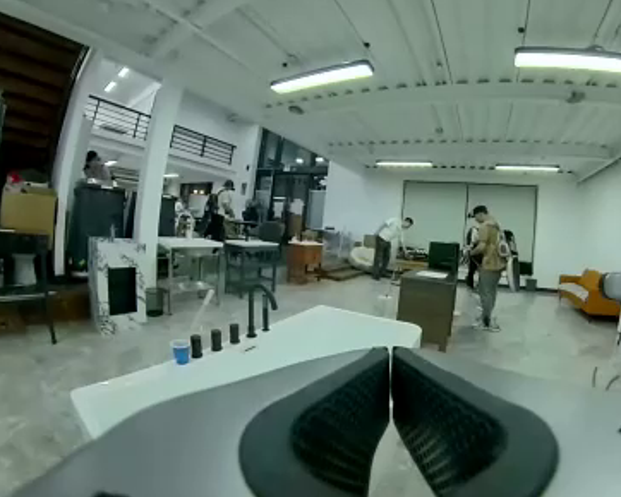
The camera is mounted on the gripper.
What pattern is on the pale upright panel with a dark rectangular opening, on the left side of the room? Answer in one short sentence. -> It has a dark, marble-like veined pattern on a white background.
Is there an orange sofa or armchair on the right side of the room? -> Yes, there is.
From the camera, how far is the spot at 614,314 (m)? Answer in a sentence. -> From the look of it, the spot at 614,314 is 2.04 m from the camera.
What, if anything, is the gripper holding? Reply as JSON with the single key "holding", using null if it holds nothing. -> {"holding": null}
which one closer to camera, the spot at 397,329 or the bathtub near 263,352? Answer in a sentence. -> The spot at 397,329 and the bathtub near 263,352 differ in depth, and the closer of them is the bathtub near 263,352.
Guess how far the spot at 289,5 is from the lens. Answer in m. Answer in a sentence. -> In this image, the depth of the spot at 289,5 is roughly 1.68 m.
